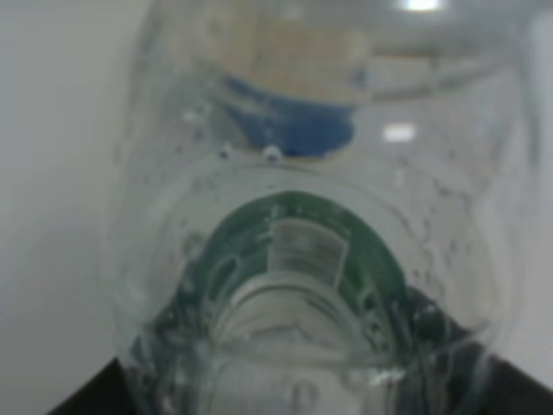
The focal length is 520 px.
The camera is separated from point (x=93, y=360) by 20 cm.
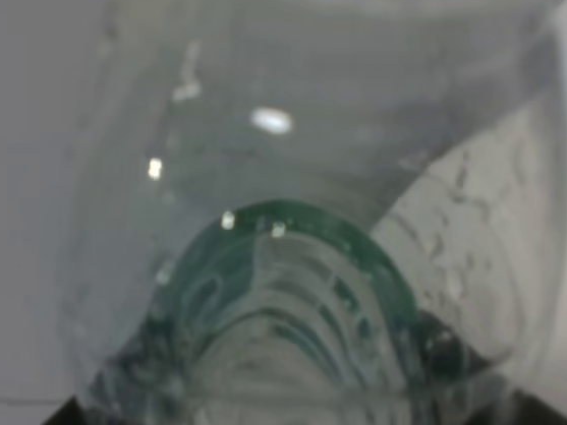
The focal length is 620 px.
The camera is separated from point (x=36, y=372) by 32 cm.
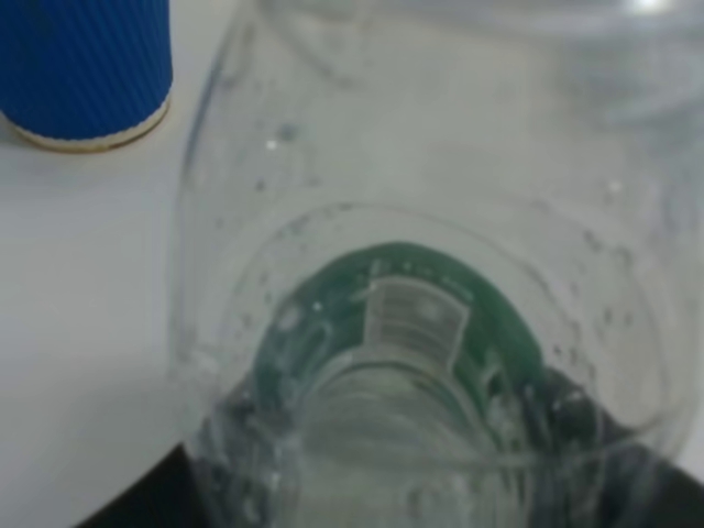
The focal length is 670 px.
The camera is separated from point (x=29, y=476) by 13 cm.
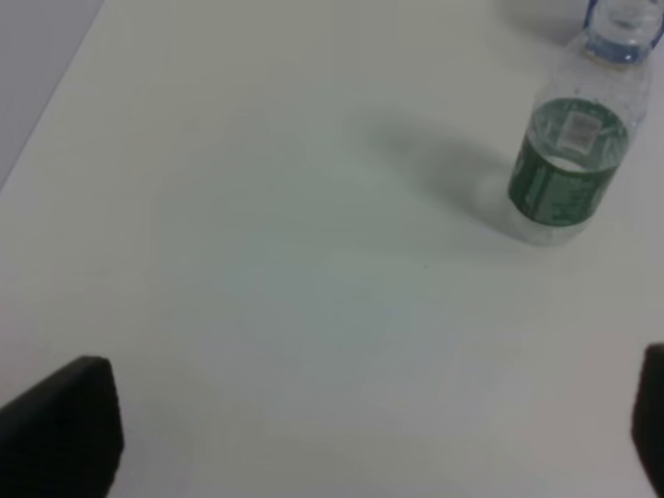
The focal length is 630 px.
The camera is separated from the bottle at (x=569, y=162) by 36 cm.
